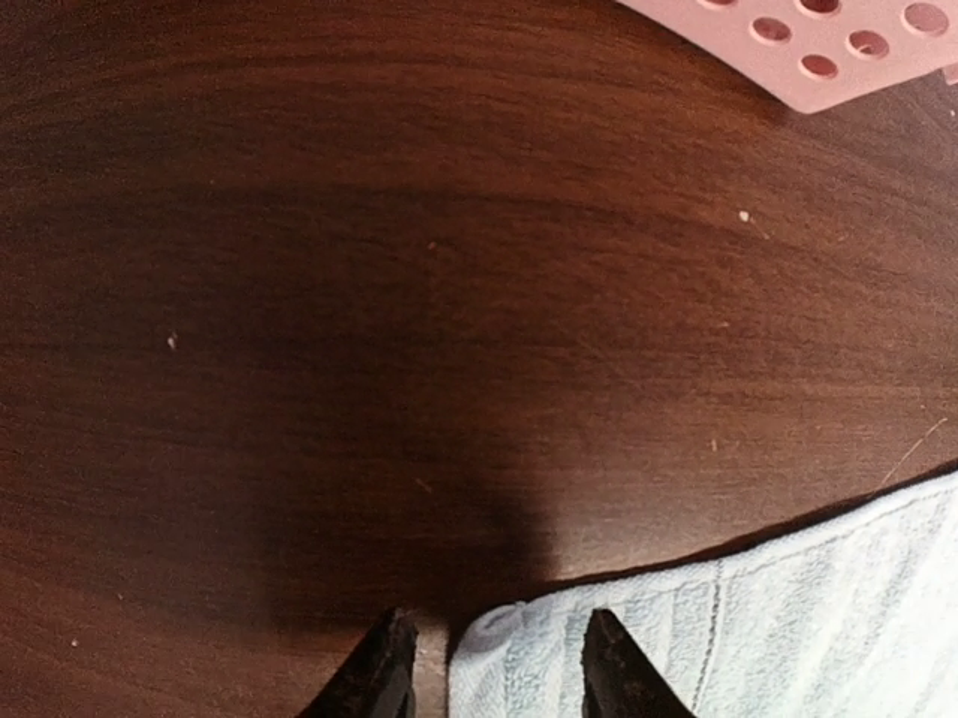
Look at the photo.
how much sideways and how much vertical for the gripper to target the towel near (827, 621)
A rough figure will do.

right by 110 millimetres and down by 41 millimetres

how much sideways and how much vertical for the gripper to target the pink basket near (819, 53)
A rough figure will do.

right by 70 millimetres and up by 118 millimetres

What's the distance from my viewpoint to the pink basket? A rough figure will do.

roughly 78 millimetres

what's the forward distance to the towel from the fingertips along the gripper's pointing direction
A rough figure will do.

roughly 21 millimetres

